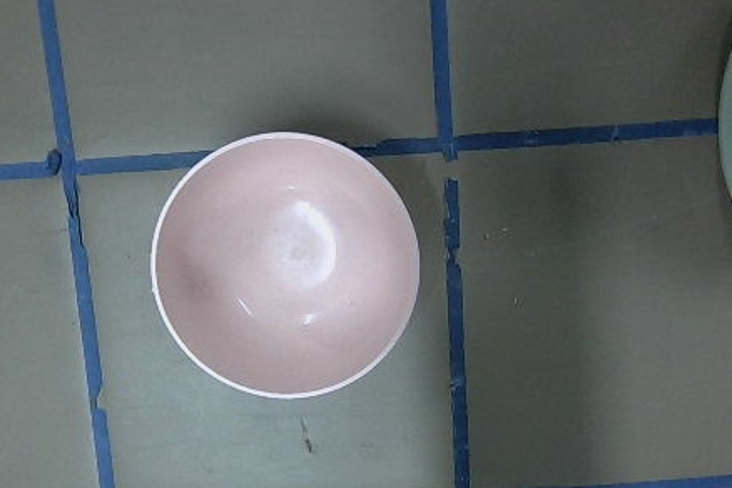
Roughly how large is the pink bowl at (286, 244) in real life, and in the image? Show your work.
Physical span ~ 15.0 cm
Edges: (151, 264), (418, 264)
Span in the image = 418 - 151 = 267 px
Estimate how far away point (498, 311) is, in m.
0.501
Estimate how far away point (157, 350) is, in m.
0.505
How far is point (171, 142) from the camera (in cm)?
48.2
